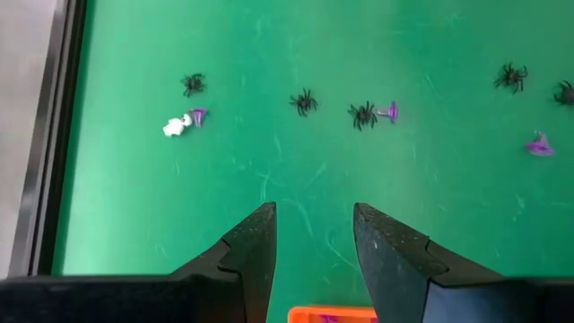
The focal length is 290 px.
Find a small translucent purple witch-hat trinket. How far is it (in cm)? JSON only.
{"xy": [539, 147], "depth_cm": 28.4}
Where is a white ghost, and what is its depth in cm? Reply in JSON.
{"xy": [178, 125], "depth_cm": 35.1}
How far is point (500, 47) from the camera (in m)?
0.307
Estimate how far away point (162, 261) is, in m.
0.335
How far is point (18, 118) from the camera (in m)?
1.457
